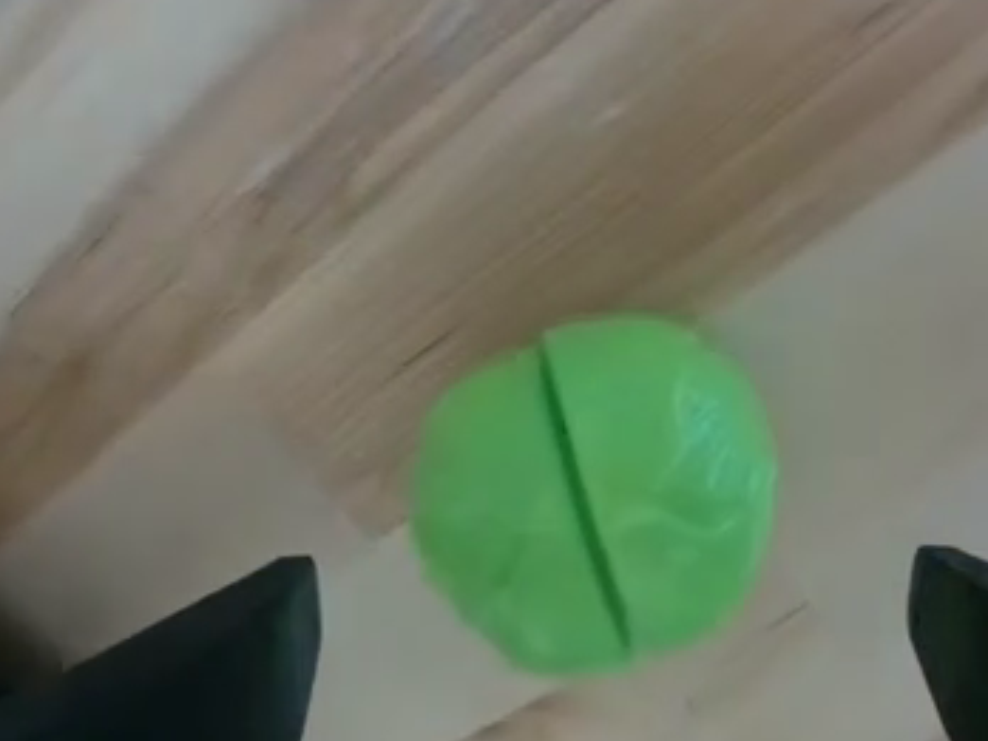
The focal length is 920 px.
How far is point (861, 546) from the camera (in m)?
0.153
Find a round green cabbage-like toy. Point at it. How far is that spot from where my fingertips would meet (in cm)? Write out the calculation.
Where the fingertips would meet: pixel (611, 593), depth ≈ 11.0 cm
Round green cabbage-like toy: pixel (594, 461), depth ≈ 11.5 cm
Ahead = object depth - fingertip depth = 11.5 - 11.0 = 0.5 cm
Right of the fingertips ≈ -0.2 cm
Down from the fingertips ≈ -1.5 cm
Straight-line distance = √(ahead² + right² + down²) = √(0.5² + (-0.2)² + (-1.5)²) = 1.6 cm
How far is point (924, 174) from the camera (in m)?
0.127
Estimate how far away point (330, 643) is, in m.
0.177
